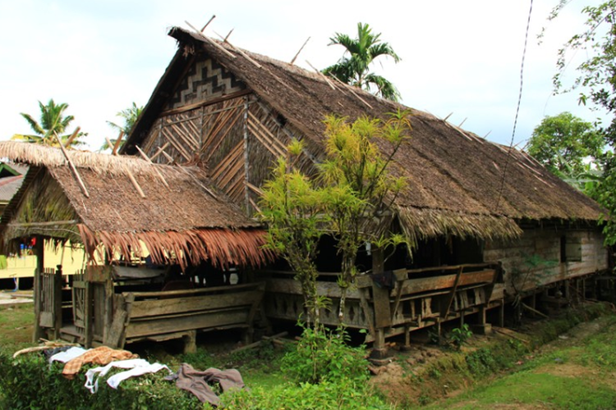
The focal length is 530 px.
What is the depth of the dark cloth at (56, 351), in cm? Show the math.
Endpoints: (45, 358), (71, 346)
Actual size ≈ 35.0 cm
Apparent size = √((71 − 45)² + (358 − 346)²) = 29 px
Distance = focal length × actual size / apparent size = 530 × 35.0 / 29 = 639.7 cm
